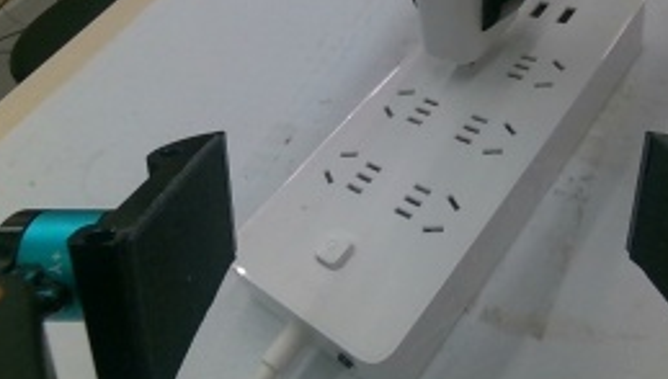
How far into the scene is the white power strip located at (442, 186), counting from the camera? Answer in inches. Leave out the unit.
8.5
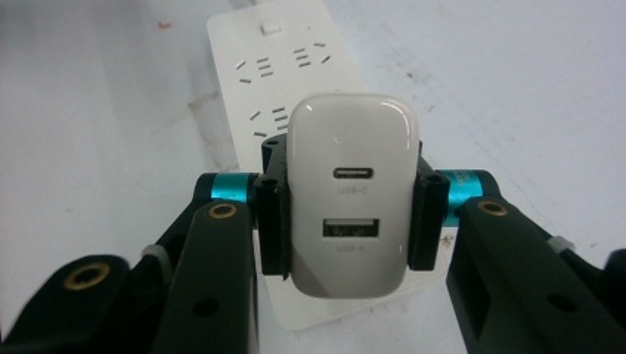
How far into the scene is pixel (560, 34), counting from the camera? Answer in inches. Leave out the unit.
9.8
